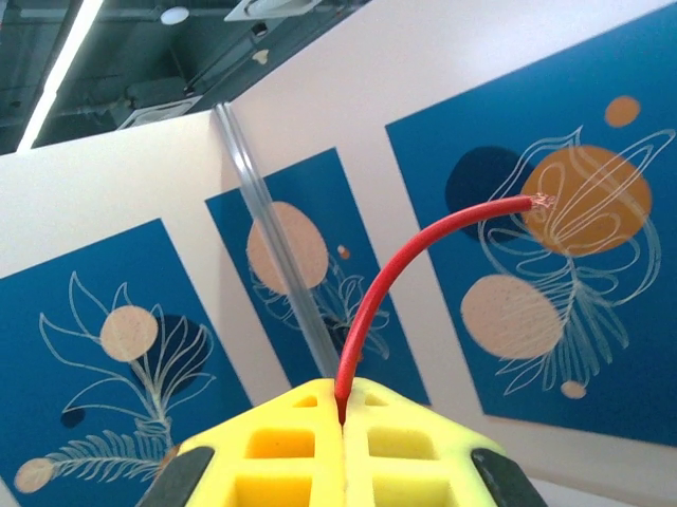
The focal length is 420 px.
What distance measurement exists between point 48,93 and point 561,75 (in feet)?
12.538

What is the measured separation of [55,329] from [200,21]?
445.1cm

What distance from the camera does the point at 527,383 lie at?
0.755 metres

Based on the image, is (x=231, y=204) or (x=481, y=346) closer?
(x=481, y=346)

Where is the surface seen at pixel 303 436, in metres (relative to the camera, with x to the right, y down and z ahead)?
(-0.006, 0.032, 0.072)

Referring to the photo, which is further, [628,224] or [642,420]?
[642,420]

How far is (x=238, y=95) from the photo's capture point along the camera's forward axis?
94.0cm

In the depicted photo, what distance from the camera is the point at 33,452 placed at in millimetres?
664

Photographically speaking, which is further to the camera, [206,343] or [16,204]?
[206,343]

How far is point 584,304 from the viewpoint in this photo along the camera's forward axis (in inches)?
24.85

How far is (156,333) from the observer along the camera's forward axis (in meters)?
0.818

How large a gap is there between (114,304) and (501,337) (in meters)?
0.716

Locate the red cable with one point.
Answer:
(361, 317)

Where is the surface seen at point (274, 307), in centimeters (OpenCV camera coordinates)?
(-15.1, 13.3, 101.7)

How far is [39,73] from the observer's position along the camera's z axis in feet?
13.146

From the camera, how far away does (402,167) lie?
0.740 m

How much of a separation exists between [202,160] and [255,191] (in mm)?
138

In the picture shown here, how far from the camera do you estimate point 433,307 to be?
824mm
